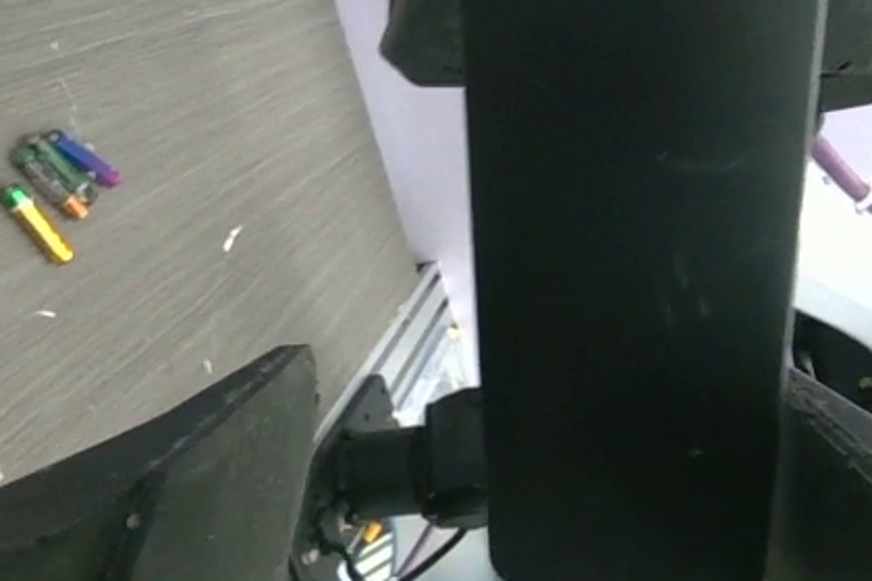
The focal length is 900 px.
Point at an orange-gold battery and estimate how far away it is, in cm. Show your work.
Pixel: (15, 198)
Opposite edges: (6, 187), (66, 262)
Span in pixels = sqrt((66 - 6)^2 + (262 - 187)^2) = 96 px
Actual span: about 4.3 cm
Distance = focal length * actual span / span in pixels = 900 * 4.3 / 96 = 40.3 cm
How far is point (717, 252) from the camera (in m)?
0.100
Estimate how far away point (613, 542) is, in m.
0.115
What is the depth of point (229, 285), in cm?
56.2
